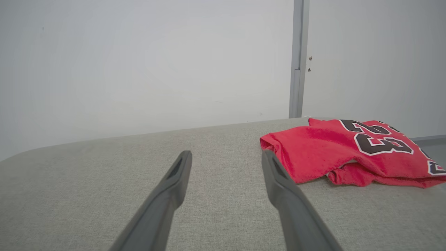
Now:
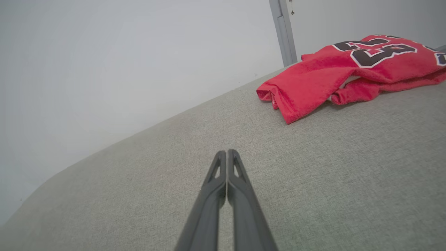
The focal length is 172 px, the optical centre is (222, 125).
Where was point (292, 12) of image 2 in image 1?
[309, 70]
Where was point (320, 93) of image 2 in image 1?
[320, 167]
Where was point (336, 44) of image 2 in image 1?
[342, 121]
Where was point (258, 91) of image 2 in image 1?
[261, 140]
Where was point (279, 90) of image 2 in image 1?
[282, 148]
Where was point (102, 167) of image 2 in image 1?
[85, 164]
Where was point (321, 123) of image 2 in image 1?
[313, 196]
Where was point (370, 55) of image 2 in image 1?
[372, 144]
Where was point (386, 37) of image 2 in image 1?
[388, 127]
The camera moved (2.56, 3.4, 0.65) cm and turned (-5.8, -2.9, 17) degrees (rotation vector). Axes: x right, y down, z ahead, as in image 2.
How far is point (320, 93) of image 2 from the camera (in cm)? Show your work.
Match in image 1: (320, 167)
Lens distortion: small
Without the rotation = (320, 167) rotated by (5.8, 2.9, -17) degrees = (336, 118)
Parallax in y = 118 - 93 = 25 px
Pixels from centre = 118 - 125 = -7 px
Depth = (focal length * move down - pixels from centre * move ahead) / parallax = (172 * 3.4 - (-7) * 0.65) / 25 = (584.8 - (-4.55)) / 25 = 589.35 / 25 = 23.6 cm
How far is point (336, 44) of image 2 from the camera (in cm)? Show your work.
Match in image 1: (342, 121)
Lens distortion: small
Without the rotation = (342, 121) rotated by (5.8, 2.9, -17) degrees = (348, 65)
Parallax in y = 65 - 44 = 21 px
Pixels from centre = 65 - 125 = -60 px
Depth = (focal length * move down - pixels from centre * move ahead) / parallax = (172 * 3.4 - (-60) * 0.65) / 21 = (584.8 - (-39)) / 21 = 623.8 / 21 = 29.7 cm
